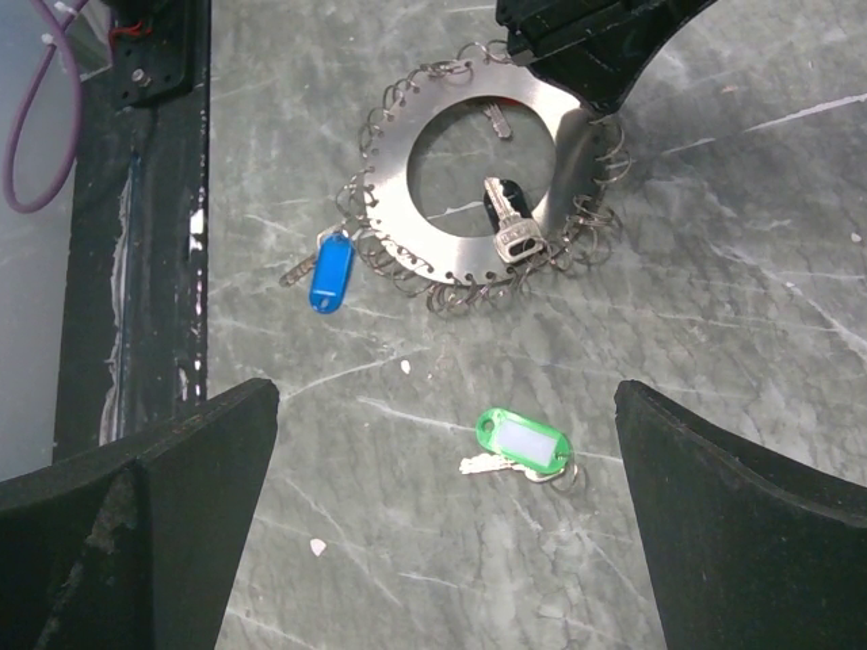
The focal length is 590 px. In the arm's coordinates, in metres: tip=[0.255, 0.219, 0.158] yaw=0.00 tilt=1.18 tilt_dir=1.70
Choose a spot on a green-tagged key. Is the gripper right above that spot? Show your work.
Green-tagged key: at (519, 439)
Where the gripper would land: (548, 443)
Offset right in the image ≈ -0.014 m
Offset up in the image ≈ 0.002 m
Image right, in the arm's axes = (cos(yaw), sin(yaw)) = (cos(0.00), sin(0.00)) = (1.000, 0.000)
Image up, in the arm's axes = (-sin(yaw), cos(yaw)) = (0.000, 1.000)
Move = offset right × image right + offset up × image up = -0.014 × (1.000, 0.000) + 0.002 × (0.000, 1.000) = (-0.014, 0.002) m
New position = tip + move = (0.255, 0.219) + (-0.014, 0.002) = (0.241, 0.221) m
Length of the move = √((-0.014)² + 0.002²) = 0.014 m
Lined up (within 0.02 m)? 0.014 < 0.02, so yes
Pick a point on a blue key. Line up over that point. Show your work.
Blue key: at (336, 253)
Where the gripper would land: (548, 443)
Offset right in the image ≈ -0.122 m
Offset up in the image ≈ 0.114 m
Image right, in the arm's axes = (cos(yaw), sin(yaw)) = (cos(0.00), sin(0.00)) = (1.000, 0.000)
Image up, in the arm's axes = (-sin(yaw), cos(yaw)) = (0.000, 1.000)
Move = offset right × image right + offset up × image up = -0.122 × (1.000, 0.000) + 0.114 × (0.000, 1.000) = (-0.122, 0.114) m
New position = tip + move = (0.255, 0.219) + (-0.122, 0.114) = (0.133, 0.333) m
Length of the move = √((-0.122)² + 0.114²) = 0.167 m
Lined up already (within 0.02 m)? 0.167 ≥ 0.02, so no
